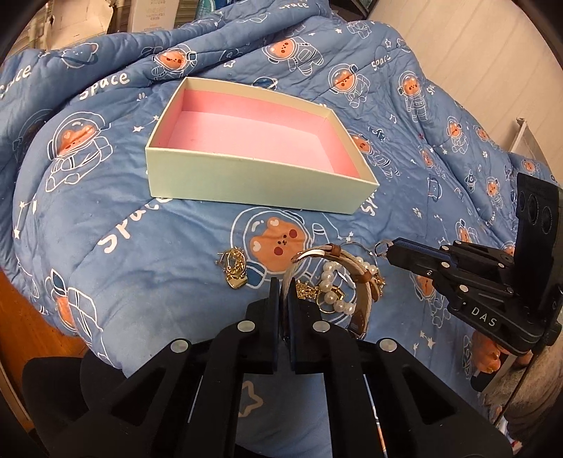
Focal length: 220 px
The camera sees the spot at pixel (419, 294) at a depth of 20.2 cm.
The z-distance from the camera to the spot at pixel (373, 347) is 6.6 cm.
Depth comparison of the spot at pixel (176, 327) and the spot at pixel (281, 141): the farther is the spot at pixel (281, 141).
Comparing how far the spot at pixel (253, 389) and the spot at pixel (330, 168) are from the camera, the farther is the spot at pixel (330, 168).
